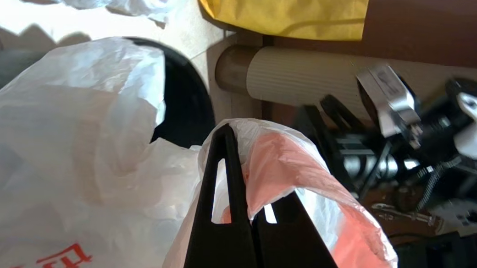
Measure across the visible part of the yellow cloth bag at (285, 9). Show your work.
True size ≈ 31.5 cm
Endpoints: (205, 9), (366, 9)
Size in the image = 366 - 205 = 161 px
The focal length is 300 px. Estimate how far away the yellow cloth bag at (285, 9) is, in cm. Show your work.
Depth = focal length × true size / size in the image = 300 × 31.5 / 161 = 58.7 cm
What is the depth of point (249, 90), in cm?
74.6
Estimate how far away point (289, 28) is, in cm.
62.8
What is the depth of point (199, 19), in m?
0.659
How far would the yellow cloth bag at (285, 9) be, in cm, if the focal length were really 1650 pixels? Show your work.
Depth = focal length × true size / size in the image = 1650 × 31.5 / 161 = 322.8 cm
